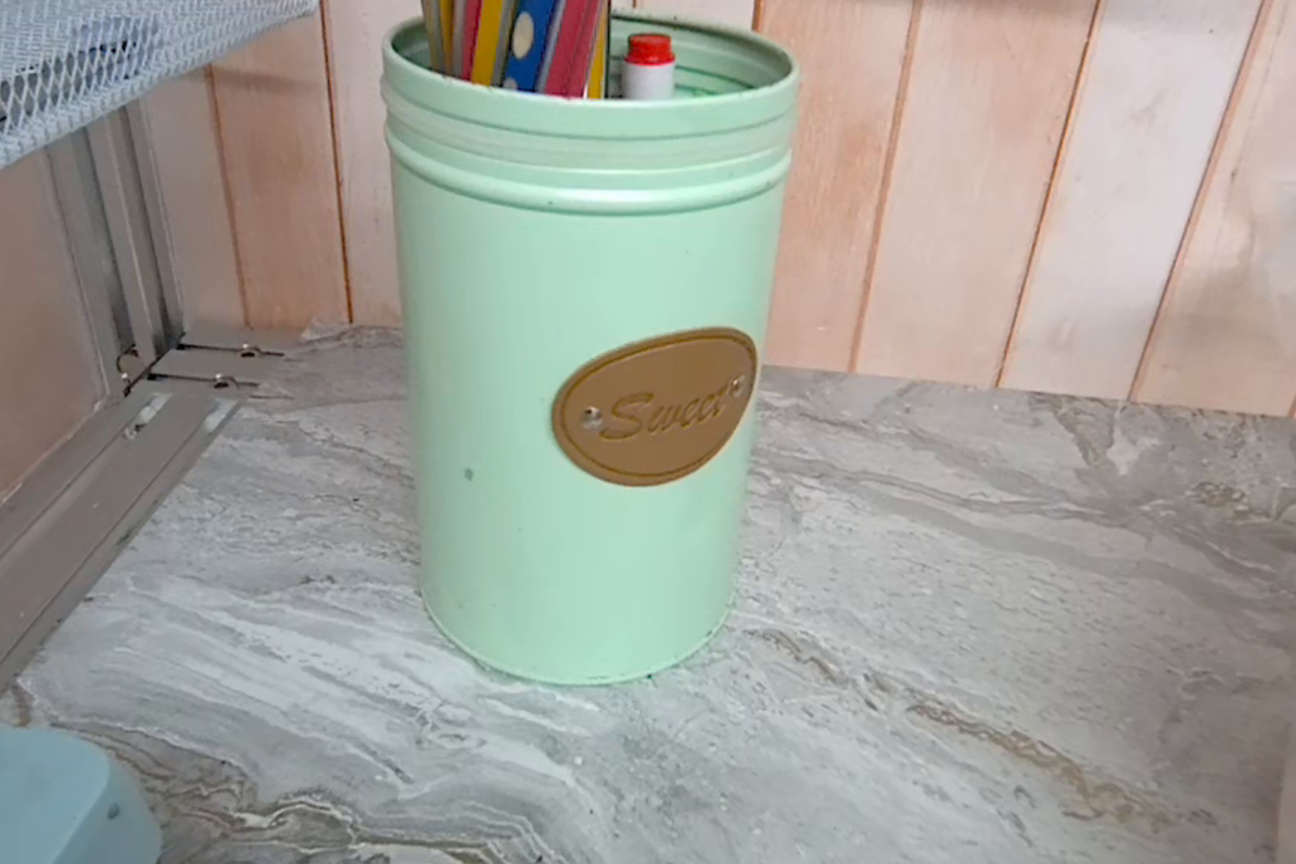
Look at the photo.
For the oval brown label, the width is 39mm.
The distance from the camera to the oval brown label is 253mm.
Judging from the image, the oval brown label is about 56mm long.
